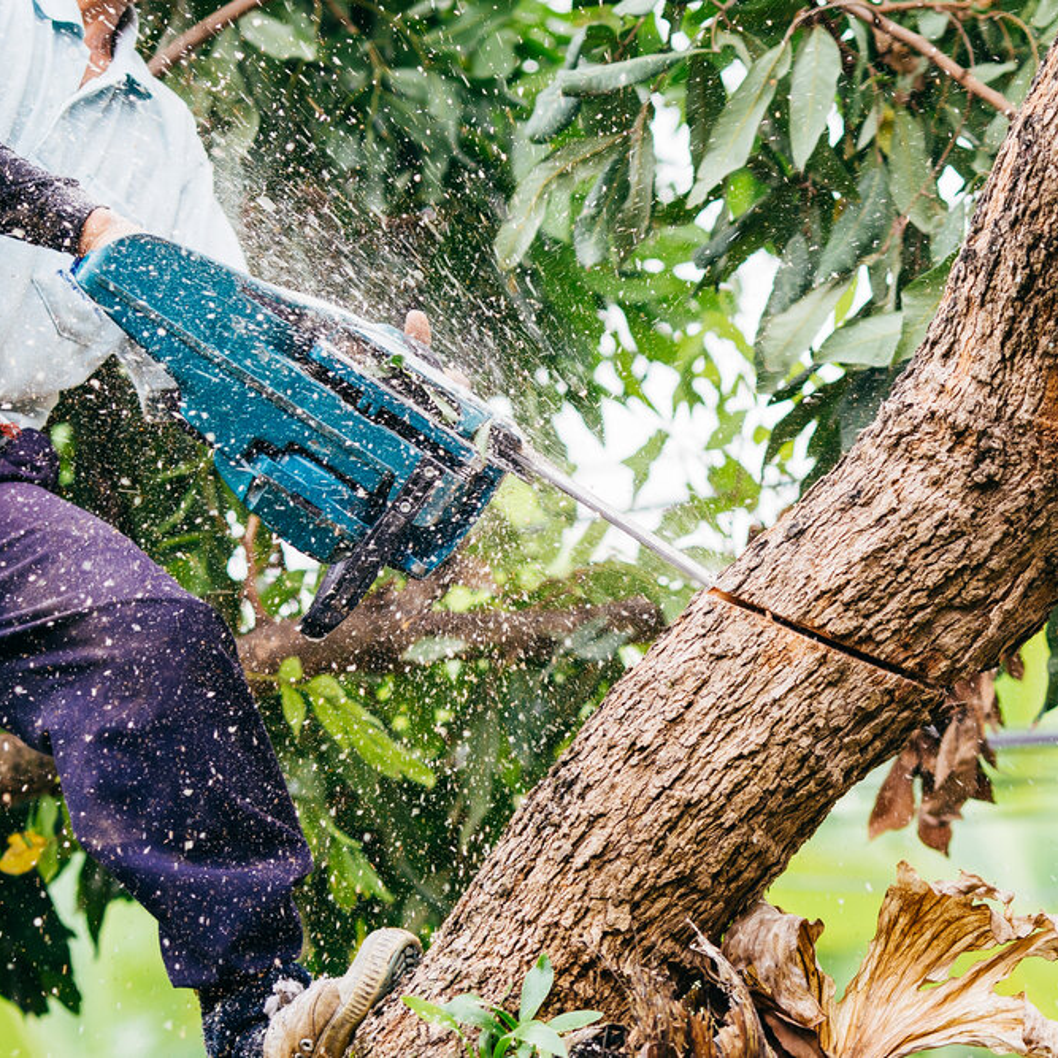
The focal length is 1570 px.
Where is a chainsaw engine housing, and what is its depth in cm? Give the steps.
Location: (310, 413)
Edge pixels: (110, 245), (459, 540)
Span in pixels = √((459 − 110)² + (540 − 245)²) = 457 px
Real span ≈ 38.5 cm
Depth = focal length × real span ÷ span in pixels = 1570 × 38.5 ÷ 457 = 132.3 cm
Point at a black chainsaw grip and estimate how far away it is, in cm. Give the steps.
Location: (368, 555)
Edge pixels: (308, 636), (438, 463)
Span in pixels = √((438 − 308)² + (636 − 463)²) = 216 px
Real span ≈ 18.3 cm
Depth = focal length × real span ÷ span in pixels = 1570 × 18.3 ÷ 216 = 133.0 cm
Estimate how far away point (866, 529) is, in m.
1.140
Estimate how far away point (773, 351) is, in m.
1.465
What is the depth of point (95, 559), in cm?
127.7
